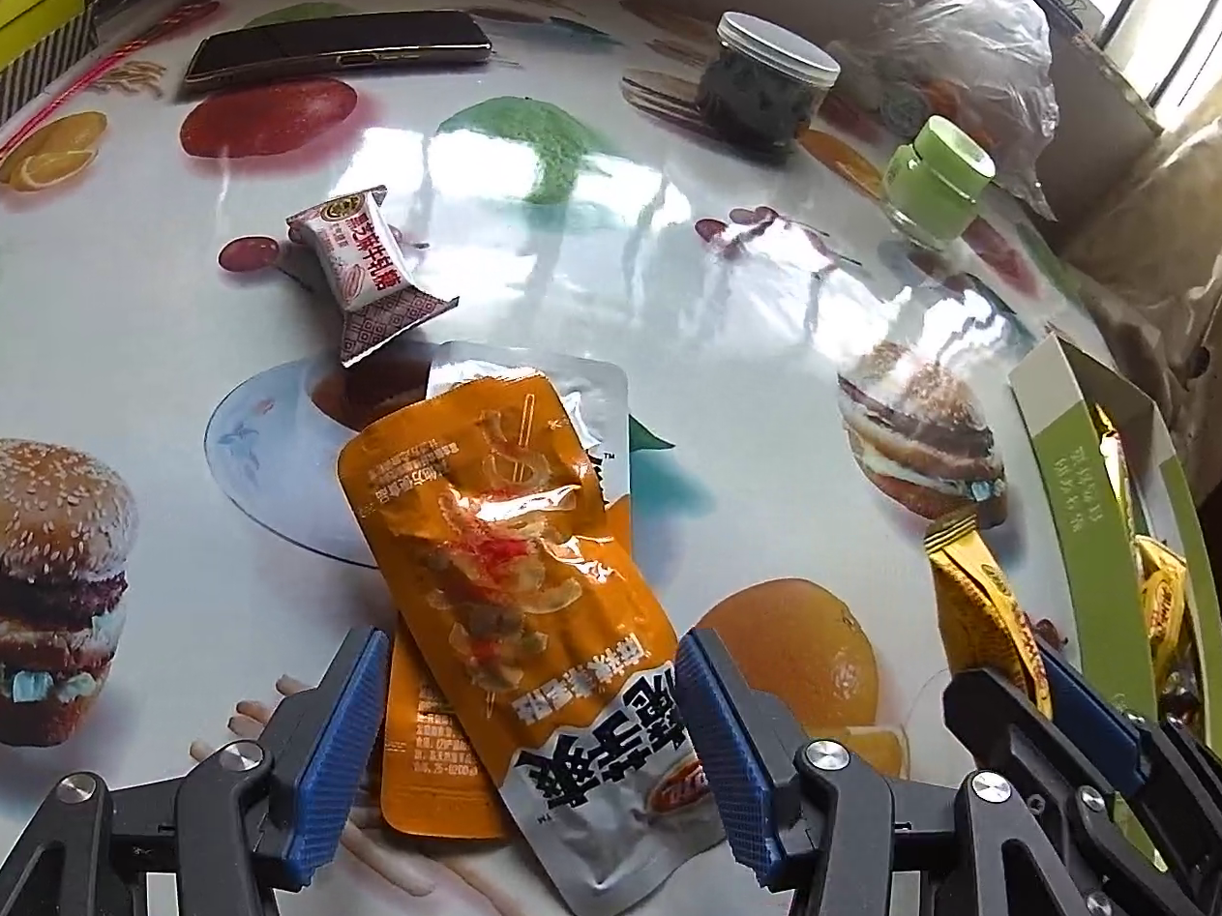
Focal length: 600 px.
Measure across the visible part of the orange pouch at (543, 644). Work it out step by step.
True size: about 4.9 cm
Opposite edges: (444, 693), (650, 593)
Size in the image = sqrt((650 - 444)^2 + (693 - 593)^2) = 229 px
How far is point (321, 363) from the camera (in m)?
0.155
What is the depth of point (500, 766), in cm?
11.2
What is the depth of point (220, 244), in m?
0.170
